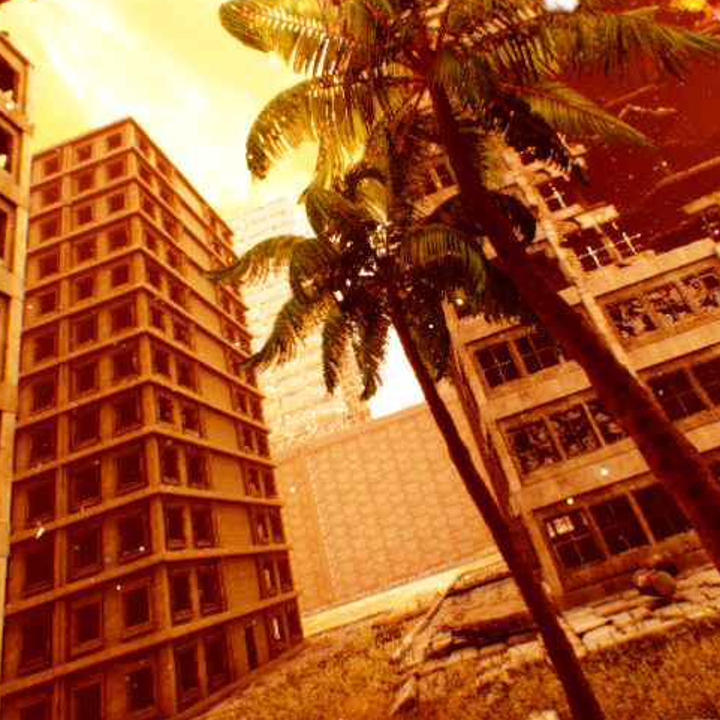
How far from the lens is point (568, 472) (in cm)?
1548

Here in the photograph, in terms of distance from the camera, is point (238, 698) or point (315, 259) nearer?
point (315, 259)

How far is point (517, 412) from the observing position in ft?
54.0

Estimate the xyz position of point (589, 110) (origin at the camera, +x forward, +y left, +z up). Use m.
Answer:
(8.00, -4.15, 4.52)

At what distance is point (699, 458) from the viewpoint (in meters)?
3.84

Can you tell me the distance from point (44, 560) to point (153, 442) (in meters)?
11.2

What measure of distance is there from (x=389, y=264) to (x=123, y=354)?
987 inches

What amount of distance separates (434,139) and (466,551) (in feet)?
184

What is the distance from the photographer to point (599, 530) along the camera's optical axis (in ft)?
49.0

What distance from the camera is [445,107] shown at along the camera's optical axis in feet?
23.5

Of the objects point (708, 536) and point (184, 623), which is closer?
point (708, 536)

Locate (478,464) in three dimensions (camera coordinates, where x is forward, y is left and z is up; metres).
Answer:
(59.31, -14.68, -12.53)

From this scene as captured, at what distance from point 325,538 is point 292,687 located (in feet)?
152

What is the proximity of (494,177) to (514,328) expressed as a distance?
9102 millimetres

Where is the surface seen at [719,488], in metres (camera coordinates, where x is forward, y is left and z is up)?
(3.71, -2.84, -1.00)

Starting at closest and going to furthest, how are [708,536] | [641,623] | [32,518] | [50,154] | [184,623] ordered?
[708,536]
[641,623]
[184,623]
[32,518]
[50,154]

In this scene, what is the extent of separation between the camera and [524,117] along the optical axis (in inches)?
297

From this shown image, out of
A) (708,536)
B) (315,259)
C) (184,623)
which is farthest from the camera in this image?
(184,623)

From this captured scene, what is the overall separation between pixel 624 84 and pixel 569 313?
3198 cm

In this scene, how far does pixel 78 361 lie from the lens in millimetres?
28978

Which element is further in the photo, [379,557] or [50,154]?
[379,557]

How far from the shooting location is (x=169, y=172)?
39129mm

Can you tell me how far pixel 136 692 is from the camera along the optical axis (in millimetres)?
27228
